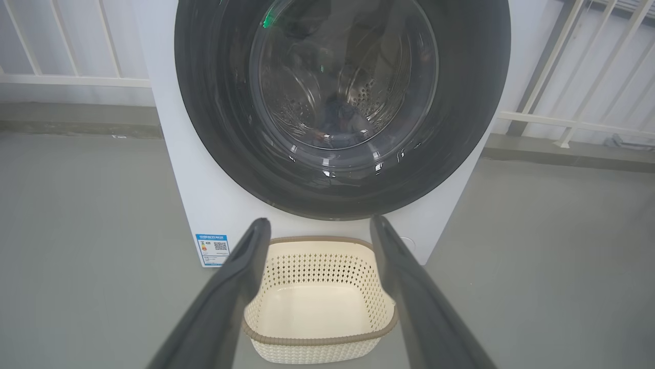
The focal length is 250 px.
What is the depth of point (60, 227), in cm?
64.1
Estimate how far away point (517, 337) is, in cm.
53.0
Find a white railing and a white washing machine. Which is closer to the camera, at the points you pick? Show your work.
White railing: pixel (126, 81), depth: about 90.8 cm
White washing machine: pixel (337, 93), depth: about 43.4 cm
Depths: 43.4 < 90.8
Closer to the camera: white washing machine
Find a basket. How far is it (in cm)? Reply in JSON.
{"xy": [319, 313], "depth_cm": 54.8}
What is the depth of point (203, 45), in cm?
32.4
